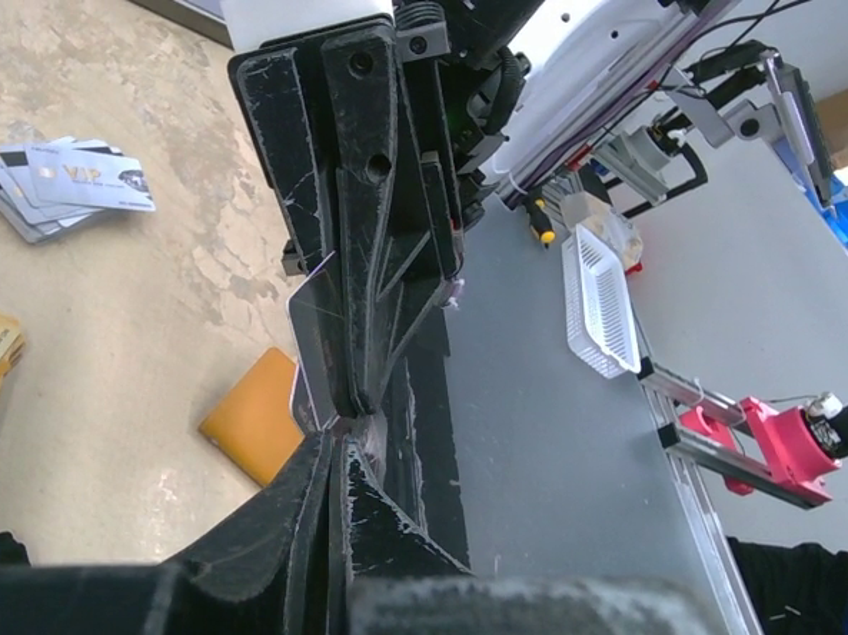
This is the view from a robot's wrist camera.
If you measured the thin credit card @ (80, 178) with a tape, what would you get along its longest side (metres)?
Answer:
0.081 metres
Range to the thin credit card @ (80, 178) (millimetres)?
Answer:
445 millimetres
